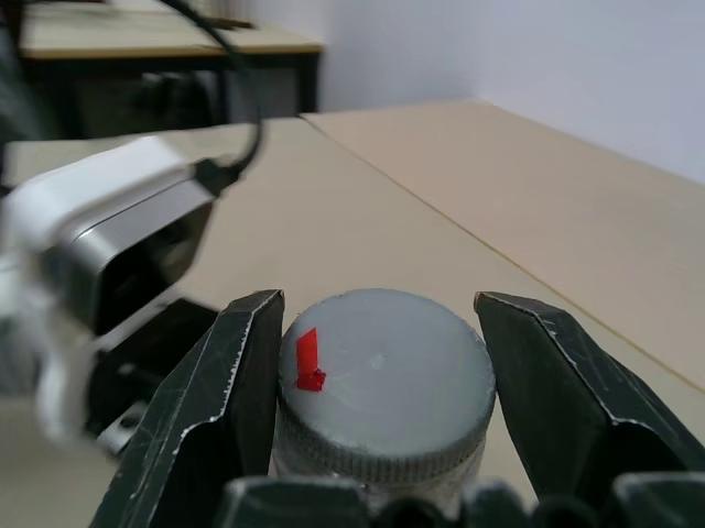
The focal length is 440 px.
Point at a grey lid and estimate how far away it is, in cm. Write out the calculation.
Location: (379, 381)
Endpoints: (281, 386), (494, 386)
Size in the image = 494 - 281 = 213 px
True size ≈ 4.1 cm
Distance from the camera = focal length × true size / size in the image = 440 × 4.1 / 213 = 8.5 cm
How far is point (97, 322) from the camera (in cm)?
11.9
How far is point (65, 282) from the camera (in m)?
0.111
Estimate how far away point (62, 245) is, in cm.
10.3
